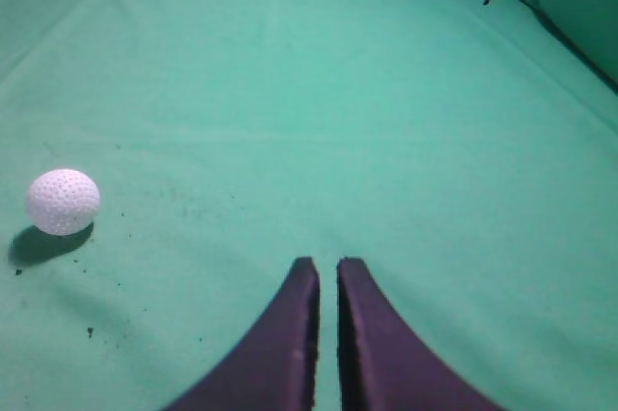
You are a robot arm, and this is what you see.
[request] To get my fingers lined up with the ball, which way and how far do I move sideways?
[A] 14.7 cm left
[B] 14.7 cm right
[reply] A
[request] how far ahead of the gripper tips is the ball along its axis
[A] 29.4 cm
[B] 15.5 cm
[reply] B
